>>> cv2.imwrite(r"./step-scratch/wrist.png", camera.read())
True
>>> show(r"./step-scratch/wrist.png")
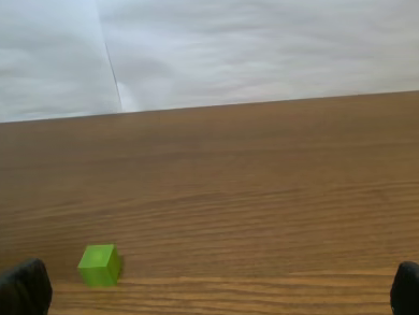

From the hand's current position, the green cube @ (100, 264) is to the left.
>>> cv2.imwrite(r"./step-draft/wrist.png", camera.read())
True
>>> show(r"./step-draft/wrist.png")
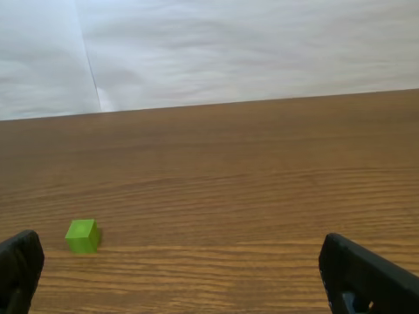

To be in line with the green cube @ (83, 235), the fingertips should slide 11 cm left.
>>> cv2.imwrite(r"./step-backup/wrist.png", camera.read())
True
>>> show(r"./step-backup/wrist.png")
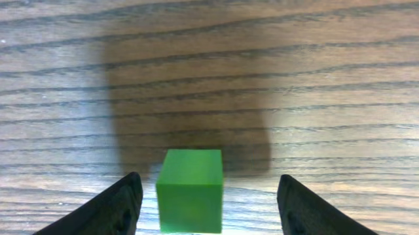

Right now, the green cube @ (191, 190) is 2 cm from the gripper tips.
